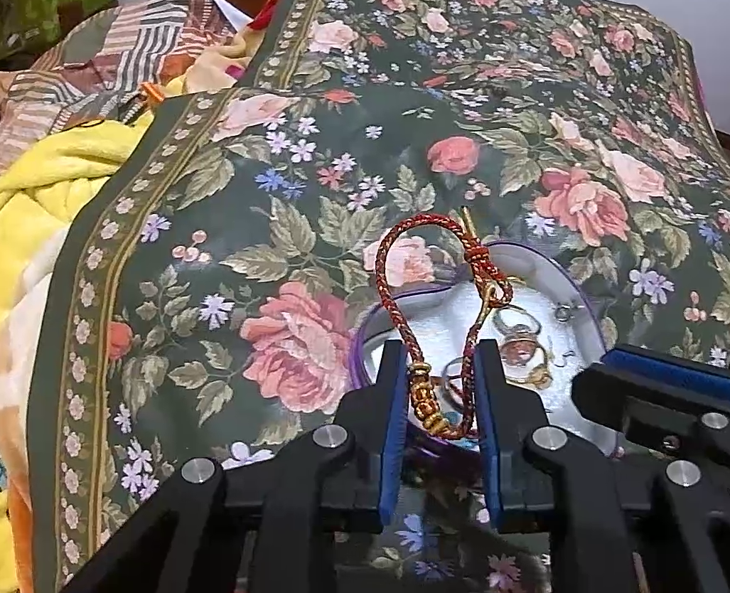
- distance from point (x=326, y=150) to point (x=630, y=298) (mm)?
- 185 millimeters
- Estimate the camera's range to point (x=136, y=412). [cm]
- 16.5 centimeters
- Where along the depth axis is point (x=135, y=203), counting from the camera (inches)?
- 8.4 inches
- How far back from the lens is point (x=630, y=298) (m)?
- 0.194 meters
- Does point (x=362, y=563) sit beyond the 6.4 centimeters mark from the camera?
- yes
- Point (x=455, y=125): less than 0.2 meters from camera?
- no
